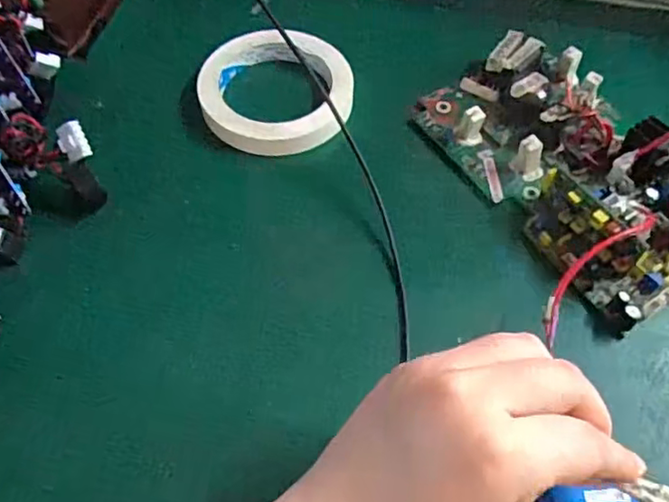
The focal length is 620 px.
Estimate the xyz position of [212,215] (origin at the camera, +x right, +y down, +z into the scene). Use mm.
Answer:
(-83, -24, 421)

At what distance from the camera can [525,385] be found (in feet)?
0.709

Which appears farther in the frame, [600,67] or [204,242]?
[600,67]

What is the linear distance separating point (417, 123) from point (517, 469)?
0.272 meters

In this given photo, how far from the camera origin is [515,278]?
35.9 centimetres

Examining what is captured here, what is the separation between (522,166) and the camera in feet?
1.281

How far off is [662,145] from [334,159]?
19.7 centimetres

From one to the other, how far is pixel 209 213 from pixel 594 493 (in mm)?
281

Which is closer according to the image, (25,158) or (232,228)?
(25,158)

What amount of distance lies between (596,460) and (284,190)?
0.266 m

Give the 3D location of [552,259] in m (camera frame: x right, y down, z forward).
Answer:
(0.126, 0.005, 0.360)

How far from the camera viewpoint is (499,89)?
16.76 inches

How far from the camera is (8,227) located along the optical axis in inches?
13.91

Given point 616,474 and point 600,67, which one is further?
point 600,67

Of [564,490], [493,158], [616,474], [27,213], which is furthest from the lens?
[493,158]

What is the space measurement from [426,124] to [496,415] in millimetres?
256

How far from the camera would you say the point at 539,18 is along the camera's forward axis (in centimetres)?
49.5

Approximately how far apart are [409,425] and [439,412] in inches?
0.45

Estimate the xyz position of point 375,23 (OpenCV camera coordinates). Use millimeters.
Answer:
(34, -189, 517)

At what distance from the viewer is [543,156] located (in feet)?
1.297

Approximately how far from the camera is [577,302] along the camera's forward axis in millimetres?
352

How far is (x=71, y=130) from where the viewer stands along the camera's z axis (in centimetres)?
35.8

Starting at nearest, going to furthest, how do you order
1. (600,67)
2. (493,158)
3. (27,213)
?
1. (27,213)
2. (493,158)
3. (600,67)
